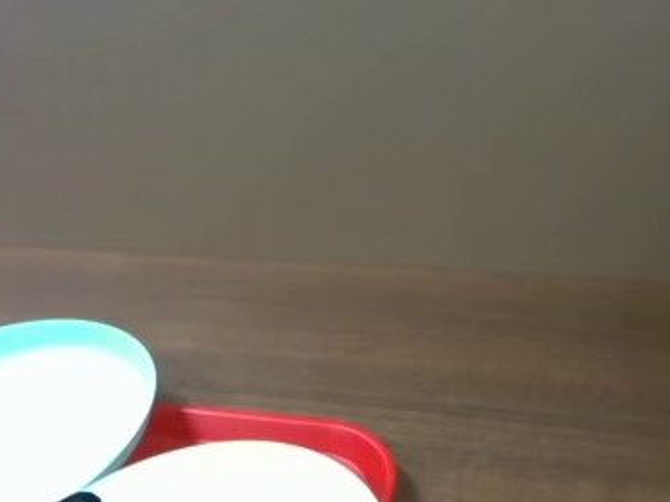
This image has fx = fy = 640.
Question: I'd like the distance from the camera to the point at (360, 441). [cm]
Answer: 37.0

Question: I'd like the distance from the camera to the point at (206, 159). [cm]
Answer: 64.0

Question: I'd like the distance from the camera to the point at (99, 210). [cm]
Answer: 69.7

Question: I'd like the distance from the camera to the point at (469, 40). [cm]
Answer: 53.1

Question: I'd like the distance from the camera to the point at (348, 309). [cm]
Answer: 56.3

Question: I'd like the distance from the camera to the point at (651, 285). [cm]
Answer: 57.0

